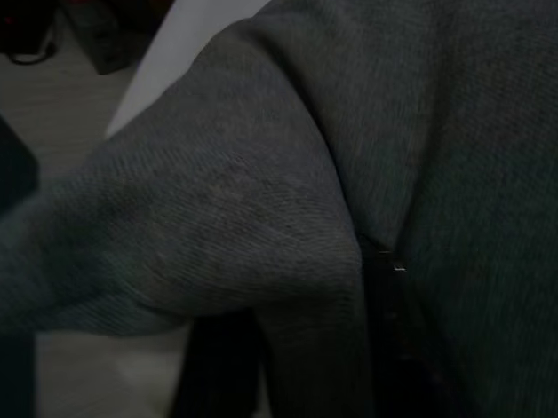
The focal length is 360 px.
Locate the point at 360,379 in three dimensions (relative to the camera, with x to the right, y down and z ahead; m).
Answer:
(0.015, 0.032, 0.068)

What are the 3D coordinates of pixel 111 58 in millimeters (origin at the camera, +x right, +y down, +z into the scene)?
(-403, -364, 883)

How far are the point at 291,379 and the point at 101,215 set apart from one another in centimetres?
4.5

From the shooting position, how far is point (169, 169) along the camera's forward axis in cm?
6.0

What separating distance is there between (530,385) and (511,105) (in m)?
0.06

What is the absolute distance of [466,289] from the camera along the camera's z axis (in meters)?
0.08

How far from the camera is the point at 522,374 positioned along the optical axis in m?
0.07

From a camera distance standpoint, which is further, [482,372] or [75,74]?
[75,74]

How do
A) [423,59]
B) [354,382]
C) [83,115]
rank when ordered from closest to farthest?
[354,382]
[423,59]
[83,115]

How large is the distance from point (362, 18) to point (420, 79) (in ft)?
0.08

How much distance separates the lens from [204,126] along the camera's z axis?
0.07 metres

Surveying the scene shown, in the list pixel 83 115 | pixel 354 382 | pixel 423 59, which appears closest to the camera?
pixel 354 382

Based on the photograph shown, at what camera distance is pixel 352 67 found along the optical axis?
0.320 ft

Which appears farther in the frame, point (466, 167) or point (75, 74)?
point (75, 74)

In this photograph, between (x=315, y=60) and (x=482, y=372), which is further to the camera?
(x=315, y=60)

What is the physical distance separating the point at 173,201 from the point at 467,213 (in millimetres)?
63

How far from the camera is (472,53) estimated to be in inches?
3.27

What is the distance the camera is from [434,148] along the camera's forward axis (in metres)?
0.09

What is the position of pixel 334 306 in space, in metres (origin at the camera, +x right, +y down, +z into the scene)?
(0.010, 0.017, 0.064)

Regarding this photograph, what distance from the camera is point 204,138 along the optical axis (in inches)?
2.60

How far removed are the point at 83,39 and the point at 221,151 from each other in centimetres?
97.2

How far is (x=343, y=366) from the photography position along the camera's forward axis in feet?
0.22
